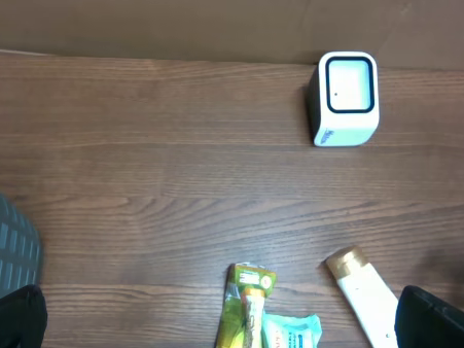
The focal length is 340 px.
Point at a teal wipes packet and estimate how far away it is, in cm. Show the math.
Position in the image: (290, 334)
Endpoints: (263, 341), (317, 341)
Apparent size = 317 − 263 = 54 px
True size ≈ 6.6 cm
Depth = focal length × true size / apparent size = 340 × 6.6 / 54 = 41.6 cm
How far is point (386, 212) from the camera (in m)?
0.503
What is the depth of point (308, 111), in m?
0.557
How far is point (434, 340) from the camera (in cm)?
6.6
